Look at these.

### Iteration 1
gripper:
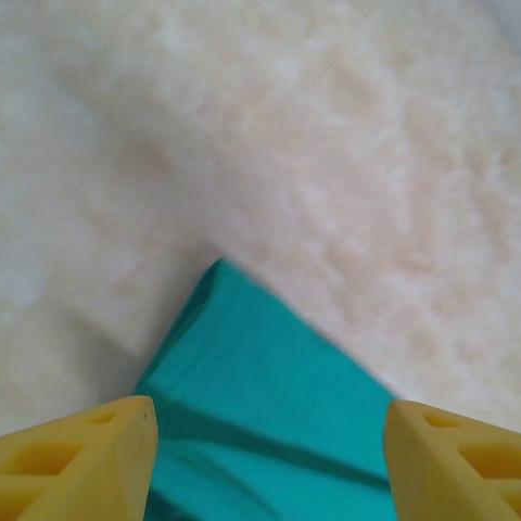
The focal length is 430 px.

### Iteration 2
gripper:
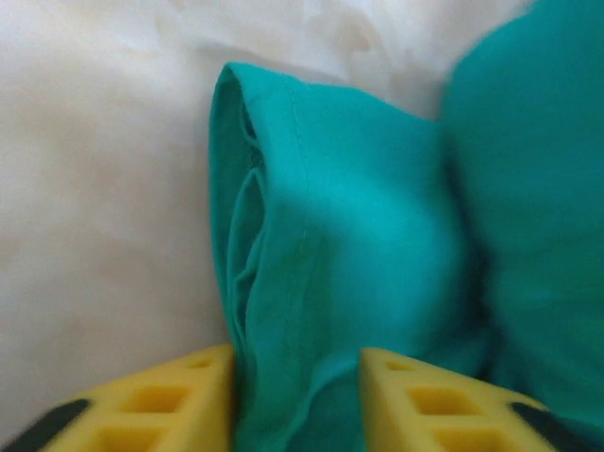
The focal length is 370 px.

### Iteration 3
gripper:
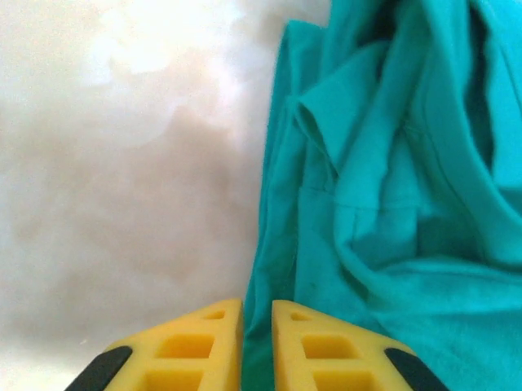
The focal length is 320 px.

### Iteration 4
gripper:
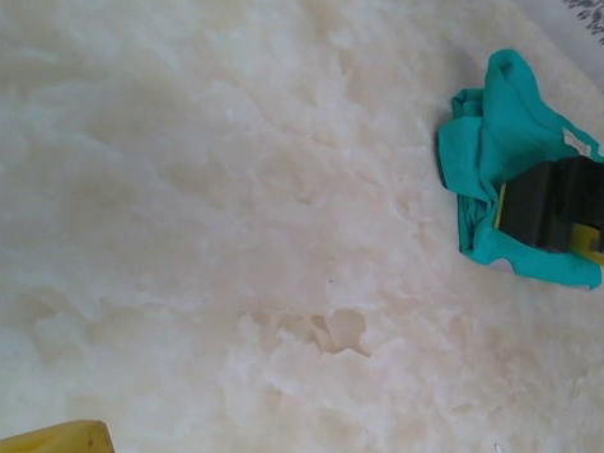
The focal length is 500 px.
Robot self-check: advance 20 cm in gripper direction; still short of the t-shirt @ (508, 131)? Yes
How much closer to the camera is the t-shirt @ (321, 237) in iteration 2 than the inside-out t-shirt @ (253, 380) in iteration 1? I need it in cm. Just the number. 13.1
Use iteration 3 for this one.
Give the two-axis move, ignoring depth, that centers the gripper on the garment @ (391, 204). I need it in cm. right: 4.3, then up: 2.4
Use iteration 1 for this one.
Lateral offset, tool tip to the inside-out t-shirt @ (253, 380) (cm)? left: 0.9
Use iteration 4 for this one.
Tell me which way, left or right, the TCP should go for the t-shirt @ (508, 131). right
